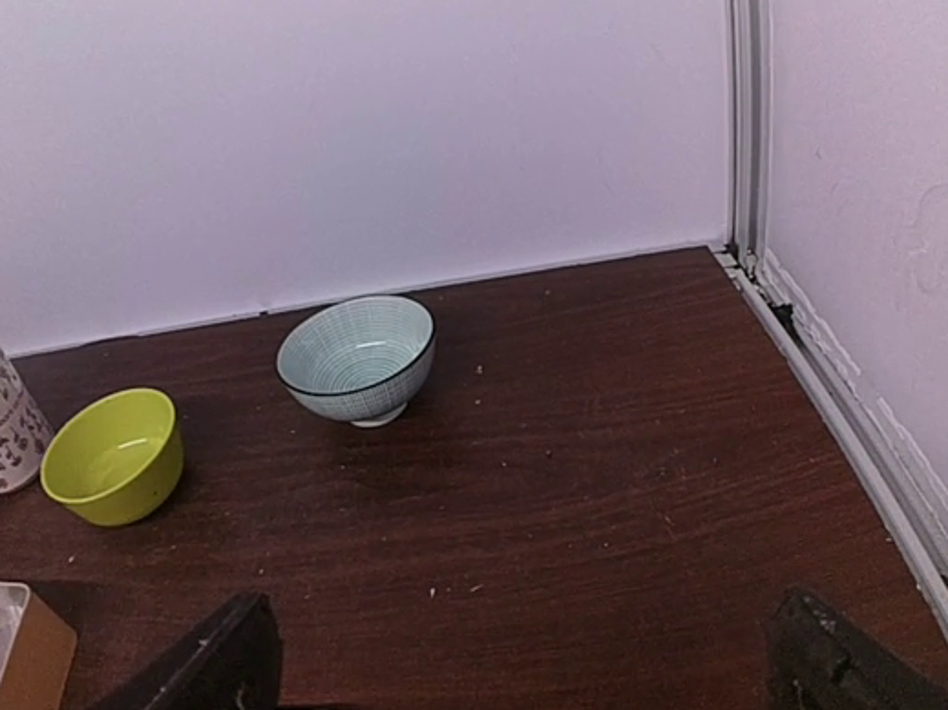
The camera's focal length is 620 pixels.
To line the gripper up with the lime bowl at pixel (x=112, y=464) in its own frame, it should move 11.9 in left and 7.2 in down.
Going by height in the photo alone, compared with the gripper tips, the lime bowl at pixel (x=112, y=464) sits higher.
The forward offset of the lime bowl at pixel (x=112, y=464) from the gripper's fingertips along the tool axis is 9.6 in.
